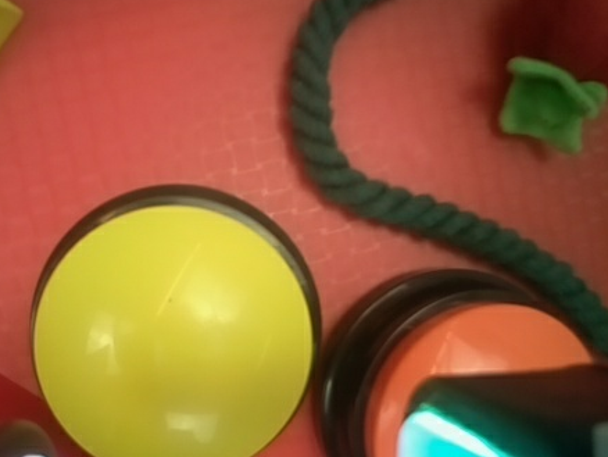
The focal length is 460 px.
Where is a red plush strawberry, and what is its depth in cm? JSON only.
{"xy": [585, 36], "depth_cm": 12.0}
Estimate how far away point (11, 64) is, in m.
0.14
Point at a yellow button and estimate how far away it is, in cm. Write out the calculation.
Position in the image: (174, 328)
Endpoints: (34, 342), (314, 342)
Size in pixels = 314 − 34 = 280 px
Real size ≈ 7.0 cm
Distance = focal length × real size / size in pixels = 460 × 7.0 / 280 = 11.5 cm
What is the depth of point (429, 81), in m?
0.15
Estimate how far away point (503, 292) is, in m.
0.13
